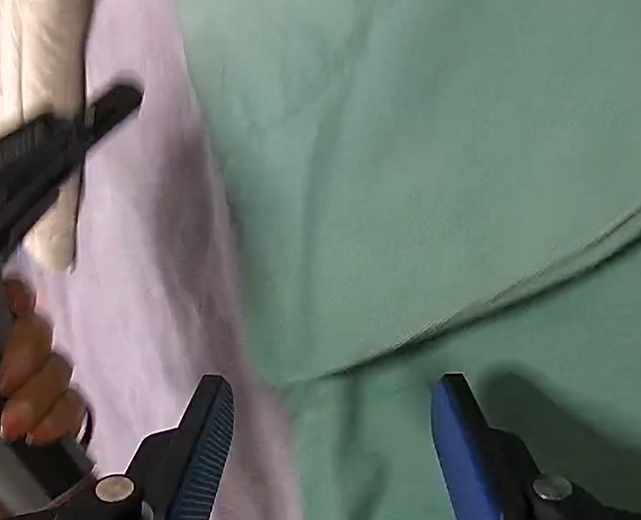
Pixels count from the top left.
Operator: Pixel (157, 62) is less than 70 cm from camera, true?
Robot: yes
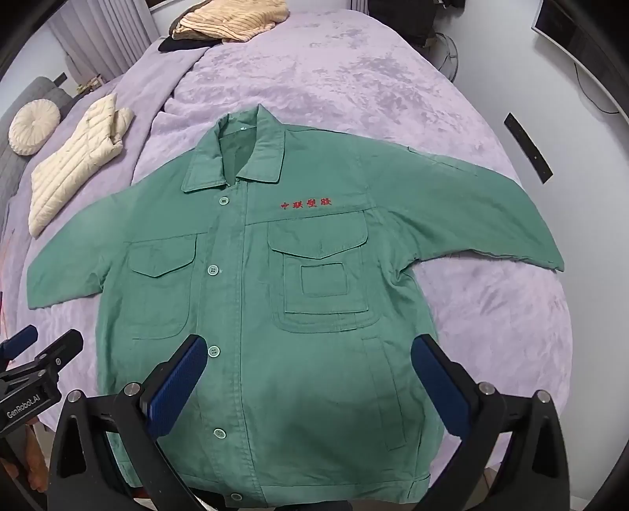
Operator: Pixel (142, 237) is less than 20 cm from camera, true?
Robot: no
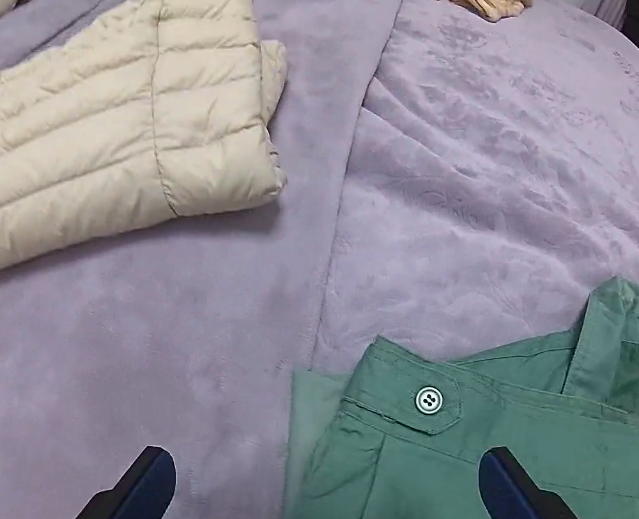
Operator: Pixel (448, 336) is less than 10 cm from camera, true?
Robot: no
